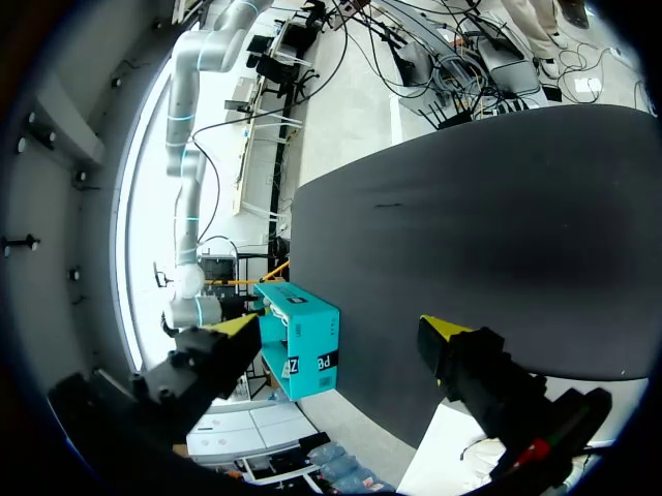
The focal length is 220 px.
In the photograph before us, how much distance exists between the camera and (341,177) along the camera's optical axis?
61.3 cm

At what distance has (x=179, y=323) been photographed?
1.658ft

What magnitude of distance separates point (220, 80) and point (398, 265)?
428.2 cm

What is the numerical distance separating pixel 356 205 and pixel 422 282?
0.874 ft

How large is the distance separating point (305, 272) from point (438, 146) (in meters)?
0.61

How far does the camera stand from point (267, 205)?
11.110 ft

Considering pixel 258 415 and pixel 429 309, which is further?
pixel 258 415

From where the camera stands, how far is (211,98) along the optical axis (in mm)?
2622

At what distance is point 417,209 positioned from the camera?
0.39 m

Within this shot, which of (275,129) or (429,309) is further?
(275,129)

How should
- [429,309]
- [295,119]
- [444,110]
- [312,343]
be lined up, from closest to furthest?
[429,309]
[312,343]
[444,110]
[295,119]

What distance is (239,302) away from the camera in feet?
2.27

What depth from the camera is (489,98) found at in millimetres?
671

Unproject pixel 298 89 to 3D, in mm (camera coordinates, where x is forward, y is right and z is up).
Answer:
(2811, -601, 2456)

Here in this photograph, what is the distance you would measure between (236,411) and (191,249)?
125.43 inches

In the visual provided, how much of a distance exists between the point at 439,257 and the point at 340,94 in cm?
238.5

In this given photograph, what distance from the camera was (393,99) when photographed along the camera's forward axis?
4.441ft

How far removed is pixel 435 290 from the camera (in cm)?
35.1

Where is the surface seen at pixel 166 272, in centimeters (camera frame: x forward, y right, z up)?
(241.0, -244.4, -41.9)

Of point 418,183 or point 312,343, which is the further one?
point 312,343

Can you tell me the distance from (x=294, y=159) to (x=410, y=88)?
241.1 centimetres

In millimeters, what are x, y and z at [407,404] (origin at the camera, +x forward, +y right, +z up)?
(366, 157, -358)

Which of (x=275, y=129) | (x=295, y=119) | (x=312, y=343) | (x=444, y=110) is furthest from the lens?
(x=275, y=129)
